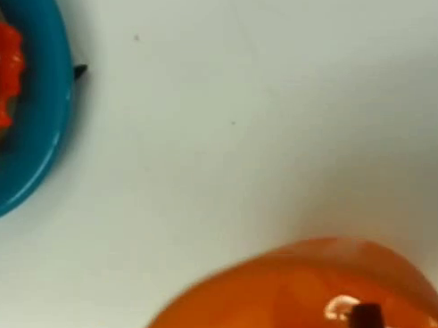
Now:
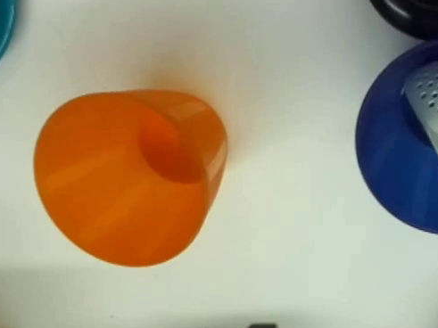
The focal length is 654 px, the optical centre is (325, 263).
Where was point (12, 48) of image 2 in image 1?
[59, 168]
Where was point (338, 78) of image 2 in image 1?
out of view
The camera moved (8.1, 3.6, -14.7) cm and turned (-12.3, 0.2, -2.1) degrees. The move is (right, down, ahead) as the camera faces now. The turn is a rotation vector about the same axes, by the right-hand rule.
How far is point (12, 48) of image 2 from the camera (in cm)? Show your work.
Match in image 1: (59, 168)
Lens distortion: small
Without the rotation = (59, 168) rotated by (12.3, -0.2, 2.1) degrees = (47, 7)
Parallax in y = 7 - 48 = -41 px
Pixels from centre = 7 - 263 = -256 px
Depth = (focal length * move down - pixels from centre * move ahead) / parallax = (654 * 3.6 - (-256) * (-14.7)) / (-41) = (2354.4 - 3763.2) / (-41) = -1408.8 / (-41) = 34.4 cm
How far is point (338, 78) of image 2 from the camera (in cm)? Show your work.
Match in image 1: out of view, so can't triangulate
Estimated depth: about 32.6 cm
